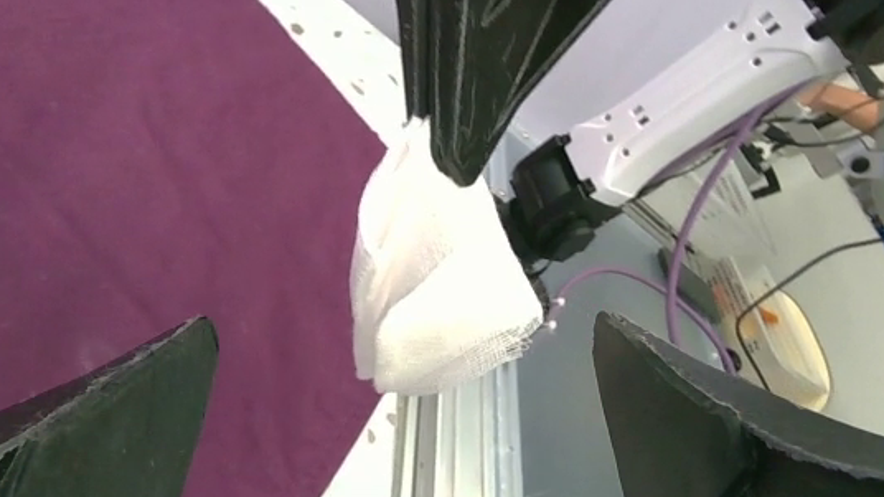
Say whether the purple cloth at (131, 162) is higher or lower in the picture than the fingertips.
higher

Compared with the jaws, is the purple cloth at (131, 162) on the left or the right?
left

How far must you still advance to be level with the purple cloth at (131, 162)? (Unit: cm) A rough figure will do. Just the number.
21

